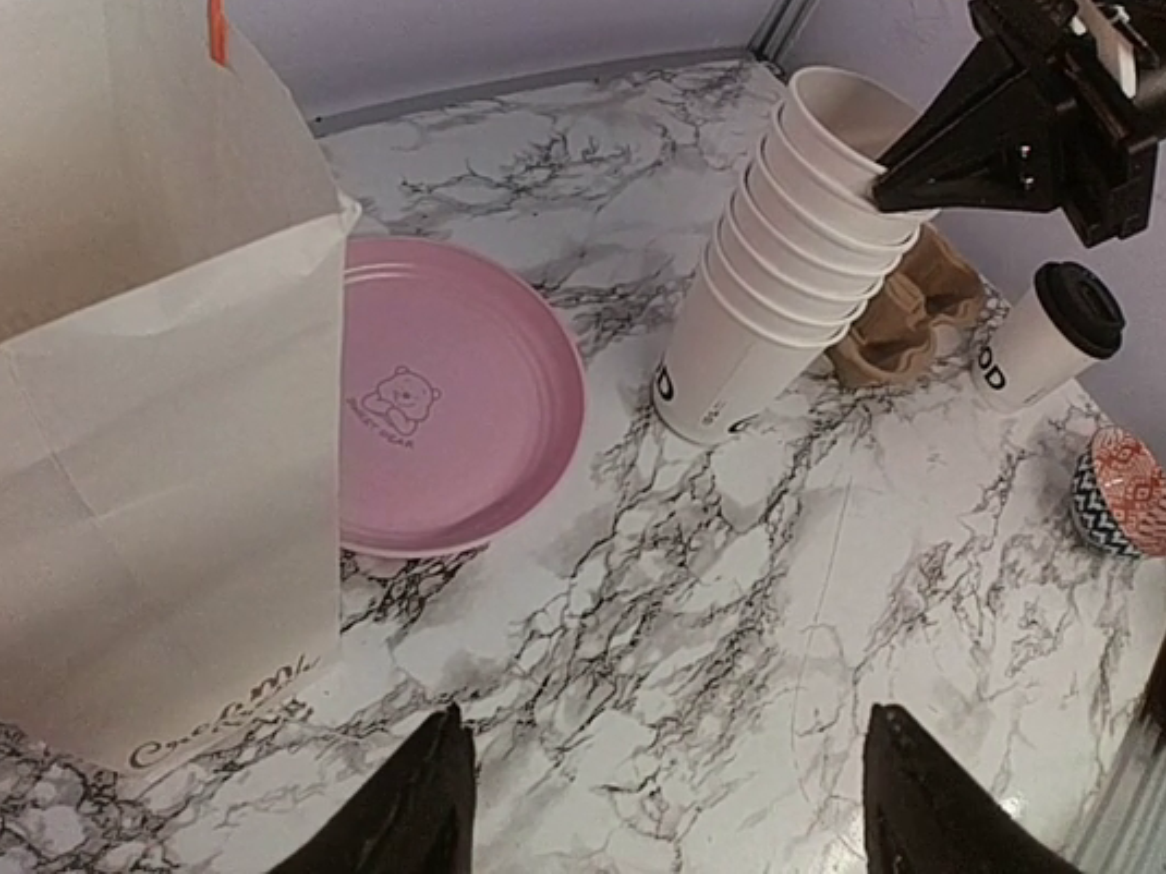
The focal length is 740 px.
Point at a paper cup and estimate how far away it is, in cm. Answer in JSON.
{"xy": [837, 208], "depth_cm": 29.3}
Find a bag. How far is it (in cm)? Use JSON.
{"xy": [120, 574], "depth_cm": 11.7}
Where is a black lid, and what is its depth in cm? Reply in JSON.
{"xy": [1079, 306], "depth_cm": 48.9}
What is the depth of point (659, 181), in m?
0.577
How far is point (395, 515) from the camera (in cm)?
34.3
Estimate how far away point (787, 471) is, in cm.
45.3
